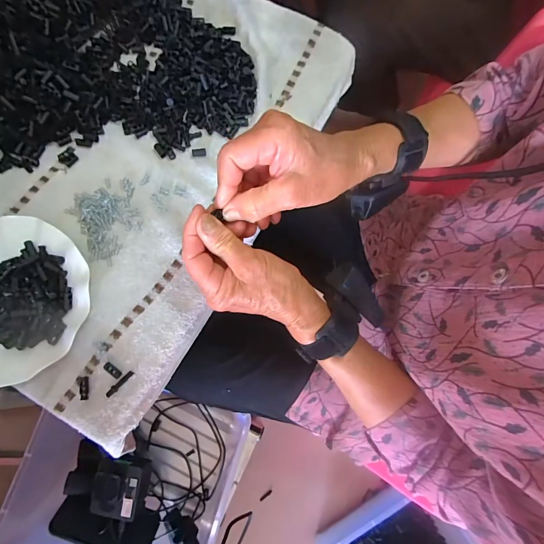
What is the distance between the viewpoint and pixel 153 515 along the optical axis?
531mm

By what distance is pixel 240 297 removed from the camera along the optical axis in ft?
0.933

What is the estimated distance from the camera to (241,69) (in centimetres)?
46.2

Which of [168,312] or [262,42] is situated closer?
[168,312]

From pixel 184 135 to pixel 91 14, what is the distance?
0.219 metres

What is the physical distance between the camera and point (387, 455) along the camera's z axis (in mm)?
321

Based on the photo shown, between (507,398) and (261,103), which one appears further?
(261,103)

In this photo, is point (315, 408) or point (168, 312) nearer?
point (168, 312)

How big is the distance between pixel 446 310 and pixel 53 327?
1.287ft

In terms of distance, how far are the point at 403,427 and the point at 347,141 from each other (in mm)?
257

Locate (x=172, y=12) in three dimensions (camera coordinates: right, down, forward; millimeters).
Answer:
(-141, -358, 486)

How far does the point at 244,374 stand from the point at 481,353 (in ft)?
0.845

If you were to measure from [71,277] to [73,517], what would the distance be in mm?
425

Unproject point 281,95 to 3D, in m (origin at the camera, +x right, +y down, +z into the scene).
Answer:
(0.010, -0.237, 0.476)

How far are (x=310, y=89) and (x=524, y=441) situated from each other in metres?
0.461

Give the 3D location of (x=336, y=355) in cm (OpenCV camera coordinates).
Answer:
(5.9, 7.9, 31.0)

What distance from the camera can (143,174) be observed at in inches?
16.71

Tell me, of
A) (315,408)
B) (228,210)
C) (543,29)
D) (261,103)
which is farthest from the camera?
(543,29)

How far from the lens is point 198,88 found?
44.4cm

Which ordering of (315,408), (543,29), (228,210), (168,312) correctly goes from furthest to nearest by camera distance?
1. (543,29)
2. (315,408)
3. (168,312)
4. (228,210)

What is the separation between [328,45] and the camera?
20.00 inches

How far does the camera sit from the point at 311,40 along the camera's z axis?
0.504 metres

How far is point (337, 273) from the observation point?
0.338 meters
